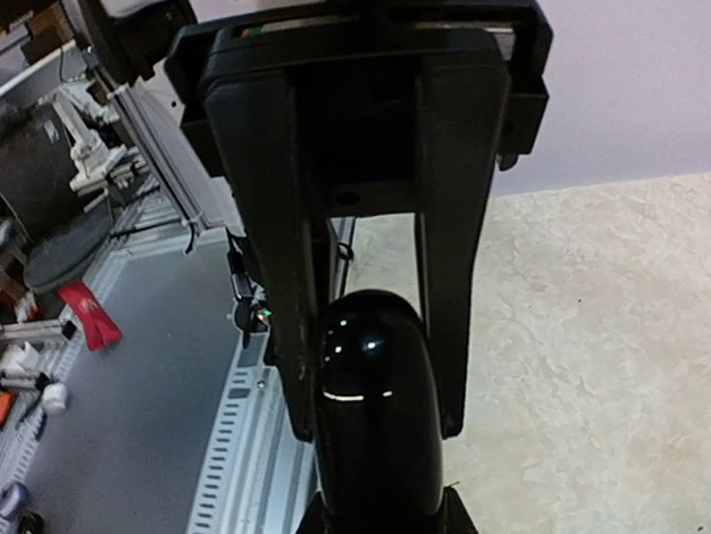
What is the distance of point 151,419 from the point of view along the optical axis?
0.511 m

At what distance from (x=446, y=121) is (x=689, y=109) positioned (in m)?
0.666

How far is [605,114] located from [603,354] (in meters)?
0.353

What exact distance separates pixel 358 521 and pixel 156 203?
39.18 inches

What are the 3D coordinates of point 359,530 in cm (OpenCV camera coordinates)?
(0.0, 4.5, 6.8)

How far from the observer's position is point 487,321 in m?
0.476

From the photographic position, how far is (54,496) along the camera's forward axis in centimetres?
45.9

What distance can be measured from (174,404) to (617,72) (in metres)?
0.725

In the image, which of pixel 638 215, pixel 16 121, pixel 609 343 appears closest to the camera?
pixel 609 343

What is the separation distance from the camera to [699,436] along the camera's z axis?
0.999 feet

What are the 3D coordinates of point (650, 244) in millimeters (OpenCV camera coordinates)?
(363, -30, 474)

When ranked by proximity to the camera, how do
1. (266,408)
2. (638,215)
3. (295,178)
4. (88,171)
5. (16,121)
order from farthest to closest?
1. (16,121)
2. (88,171)
3. (638,215)
4. (266,408)
5. (295,178)

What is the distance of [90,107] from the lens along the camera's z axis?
105.2 cm

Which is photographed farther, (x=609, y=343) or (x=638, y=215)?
(x=638, y=215)

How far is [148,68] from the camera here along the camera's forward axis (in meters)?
0.363

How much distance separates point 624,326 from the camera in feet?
1.353

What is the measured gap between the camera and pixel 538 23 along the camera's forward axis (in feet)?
0.319

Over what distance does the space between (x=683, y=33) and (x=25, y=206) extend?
8.093ft

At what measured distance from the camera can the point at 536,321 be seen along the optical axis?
45.5 centimetres

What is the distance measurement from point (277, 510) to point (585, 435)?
298 millimetres

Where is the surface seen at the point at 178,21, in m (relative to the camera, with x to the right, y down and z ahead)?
(-0.172, -0.234, 0.368)

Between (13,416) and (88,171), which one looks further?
(88,171)

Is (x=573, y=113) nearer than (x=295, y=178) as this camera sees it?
No
